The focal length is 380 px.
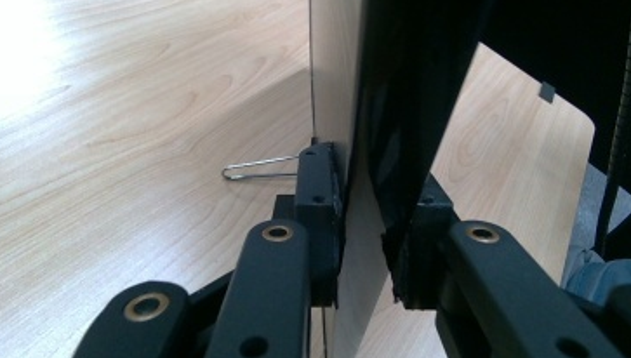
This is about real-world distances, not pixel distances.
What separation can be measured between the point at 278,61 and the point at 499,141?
0.263 m

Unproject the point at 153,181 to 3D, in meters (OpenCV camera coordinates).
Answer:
(-0.115, 0.002, 0.270)

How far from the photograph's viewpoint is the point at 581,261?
375 millimetres

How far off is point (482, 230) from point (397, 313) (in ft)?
0.691

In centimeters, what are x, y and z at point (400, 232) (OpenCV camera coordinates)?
(1.8, 1.1, 7.8)

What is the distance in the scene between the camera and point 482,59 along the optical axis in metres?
0.524

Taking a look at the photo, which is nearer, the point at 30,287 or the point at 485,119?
the point at 30,287

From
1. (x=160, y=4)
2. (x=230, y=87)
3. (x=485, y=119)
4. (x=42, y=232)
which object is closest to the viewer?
(x=42, y=232)

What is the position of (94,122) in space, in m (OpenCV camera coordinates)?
(-0.166, -0.043, 0.282)

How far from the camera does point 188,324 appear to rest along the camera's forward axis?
0.205ft

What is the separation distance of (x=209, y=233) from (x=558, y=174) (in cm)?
39.1

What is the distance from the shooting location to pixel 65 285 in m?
0.217

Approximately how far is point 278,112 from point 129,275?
0.185 meters

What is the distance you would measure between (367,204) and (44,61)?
333 millimetres

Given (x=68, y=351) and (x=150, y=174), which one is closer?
(x=68, y=351)

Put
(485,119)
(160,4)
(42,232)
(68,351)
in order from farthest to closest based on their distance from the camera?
(485,119) → (160,4) → (42,232) → (68,351)

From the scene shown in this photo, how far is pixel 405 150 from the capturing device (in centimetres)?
6.4

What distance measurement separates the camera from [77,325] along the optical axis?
0.208 meters

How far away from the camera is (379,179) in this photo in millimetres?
71

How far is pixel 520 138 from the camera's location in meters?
0.444

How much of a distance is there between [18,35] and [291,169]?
0.816ft

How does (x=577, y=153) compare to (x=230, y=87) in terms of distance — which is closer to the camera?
(x=230, y=87)

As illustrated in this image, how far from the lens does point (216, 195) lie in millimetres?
279
